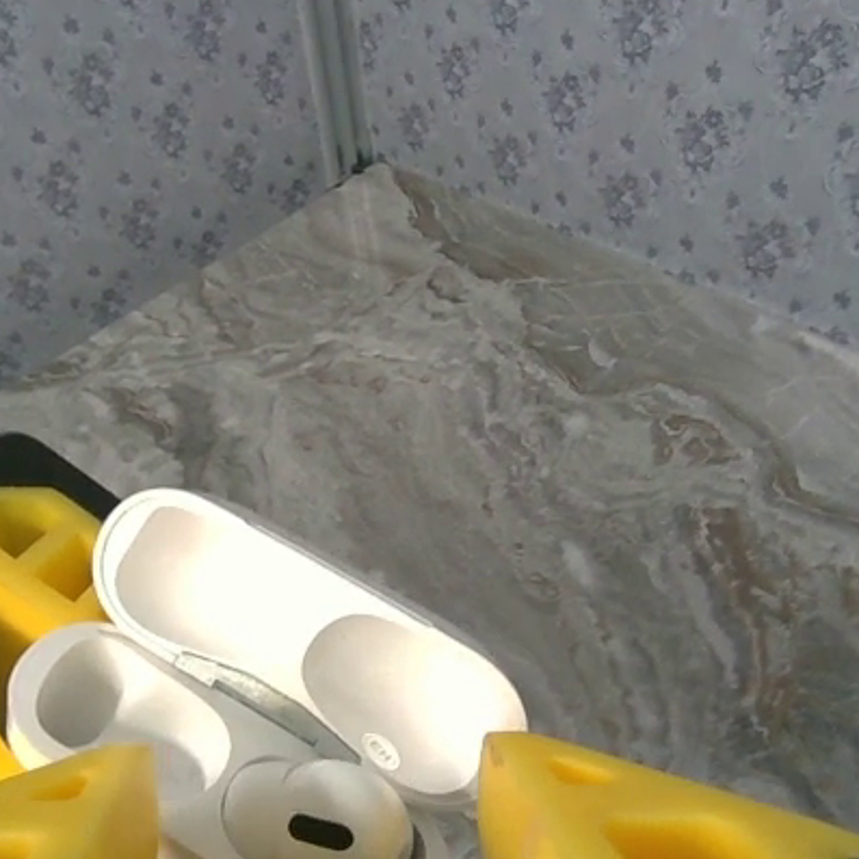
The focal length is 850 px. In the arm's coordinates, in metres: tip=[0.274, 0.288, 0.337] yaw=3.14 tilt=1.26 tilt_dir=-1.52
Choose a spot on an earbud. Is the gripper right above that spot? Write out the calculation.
Earbud: at (314, 831)
Spot straight below the gripper: (325, 798)
Offset right in the image ≈ -0.002 m
Offset up in the image ≈ -0.003 m
Image right, in the arm's axes = (cos(yaw), sin(yaw)) = (cos(3.14), sin(3.14)) = (-1.000, 0.002)
Image up, in the arm's axes = (-sin(yaw), cos(yaw)) = (-0.002, -1.000)
Move = offset right × image right + offset up × image up = -0.002 × (-1.000, 0.002) + (-0.003) × (-0.002, -1.000) = (0.002, 0.003) m
New position = tip + move = (0.274, 0.288) + (0.002, 0.003) = (0.276, 0.291) m
Length of the move = √(0.002² + 0.003²) = 0.004 m
Lined up (within 0.02 m)? 0.004 < 0.02, so yes
